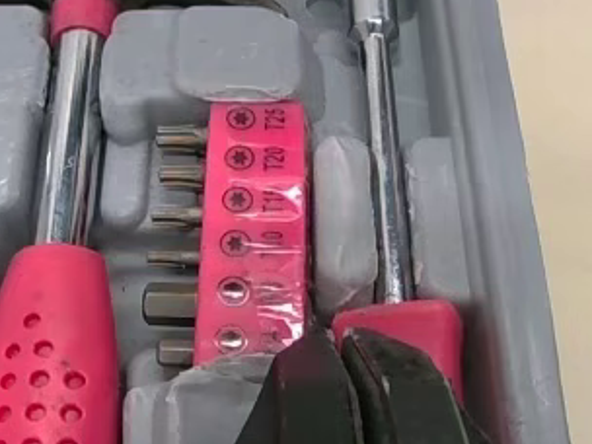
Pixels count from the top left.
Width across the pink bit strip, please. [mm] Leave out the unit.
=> 16
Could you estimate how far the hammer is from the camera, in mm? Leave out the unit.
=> 105
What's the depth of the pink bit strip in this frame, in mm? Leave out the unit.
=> 117
